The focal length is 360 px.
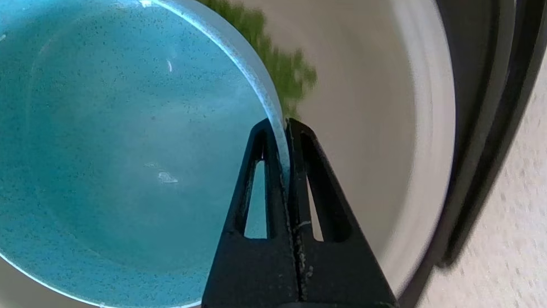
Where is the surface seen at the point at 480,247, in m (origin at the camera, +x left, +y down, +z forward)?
(-0.168, 0.076, 0.306)

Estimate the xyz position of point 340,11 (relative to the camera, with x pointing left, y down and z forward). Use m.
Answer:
(-0.041, -0.087, 0.221)

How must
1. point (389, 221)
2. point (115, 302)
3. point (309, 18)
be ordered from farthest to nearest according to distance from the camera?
point (309, 18), point (389, 221), point (115, 302)

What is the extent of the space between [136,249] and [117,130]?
49 millimetres

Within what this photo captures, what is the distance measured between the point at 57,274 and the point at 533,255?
340mm

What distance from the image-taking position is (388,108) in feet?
0.727

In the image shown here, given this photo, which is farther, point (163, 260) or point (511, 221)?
point (511, 221)

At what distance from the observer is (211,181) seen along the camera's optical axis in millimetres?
149

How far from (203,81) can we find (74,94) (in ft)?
0.171

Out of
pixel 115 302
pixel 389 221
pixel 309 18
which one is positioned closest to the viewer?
pixel 115 302

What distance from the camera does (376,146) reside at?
0.234 meters

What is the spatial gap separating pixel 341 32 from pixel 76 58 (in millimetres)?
166

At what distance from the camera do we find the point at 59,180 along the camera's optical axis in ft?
0.460

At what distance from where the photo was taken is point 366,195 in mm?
225

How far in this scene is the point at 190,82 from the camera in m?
0.139

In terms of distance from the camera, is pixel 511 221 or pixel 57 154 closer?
pixel 57 154

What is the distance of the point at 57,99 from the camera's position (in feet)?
0.446

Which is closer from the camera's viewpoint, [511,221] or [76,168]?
[76,168]

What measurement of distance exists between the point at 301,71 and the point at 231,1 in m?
0.070

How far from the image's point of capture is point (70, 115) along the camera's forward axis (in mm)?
139

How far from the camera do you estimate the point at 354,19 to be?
218mm

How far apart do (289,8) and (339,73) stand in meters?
0.057

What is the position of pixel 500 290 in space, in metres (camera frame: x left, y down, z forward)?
(-0.184, 0.112, 0.307)
